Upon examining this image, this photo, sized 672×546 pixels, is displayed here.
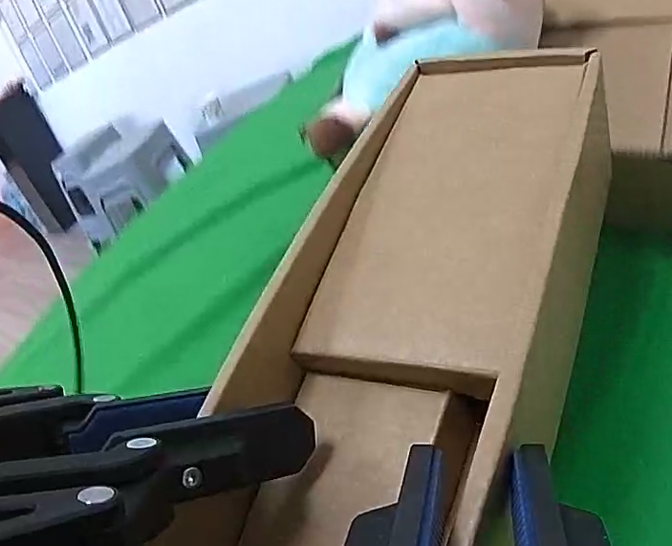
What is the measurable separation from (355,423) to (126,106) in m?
2.852

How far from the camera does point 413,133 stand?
209 millimetres

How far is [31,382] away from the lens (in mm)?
451

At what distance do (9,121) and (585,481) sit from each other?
12.240ft

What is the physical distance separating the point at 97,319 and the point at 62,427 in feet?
1.149

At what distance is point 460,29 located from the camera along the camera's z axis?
295 millimetres

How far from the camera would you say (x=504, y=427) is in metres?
0.112

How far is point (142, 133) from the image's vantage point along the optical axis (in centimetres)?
208.1

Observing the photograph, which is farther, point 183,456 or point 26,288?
point 26,288

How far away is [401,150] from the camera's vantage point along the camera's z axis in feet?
0.676

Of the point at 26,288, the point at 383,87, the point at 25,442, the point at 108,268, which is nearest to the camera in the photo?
the point at 25,442

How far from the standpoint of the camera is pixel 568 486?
7.54 inches

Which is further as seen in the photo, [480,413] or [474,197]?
[474,197]

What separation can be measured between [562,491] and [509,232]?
0.330ft

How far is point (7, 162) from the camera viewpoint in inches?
128.13

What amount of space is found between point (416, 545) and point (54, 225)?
382.9cm

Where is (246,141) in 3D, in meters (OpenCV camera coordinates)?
(-0.103, -0.143, 0.637)

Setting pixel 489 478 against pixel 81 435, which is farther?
pixel 81 435

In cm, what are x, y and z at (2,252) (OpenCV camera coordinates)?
(-238.4, -17.0, 366.3)

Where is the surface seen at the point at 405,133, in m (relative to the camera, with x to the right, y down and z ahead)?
(0.024, -0.051, 0.210)

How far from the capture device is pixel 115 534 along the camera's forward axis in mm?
87

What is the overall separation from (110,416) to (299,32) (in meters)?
1.844

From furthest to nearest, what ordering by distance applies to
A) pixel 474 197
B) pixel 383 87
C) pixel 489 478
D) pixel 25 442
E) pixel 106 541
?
pixel 383 87 → pixel 474 197 → pixel 25 442 → pixel 489 478 → pixel 106 541
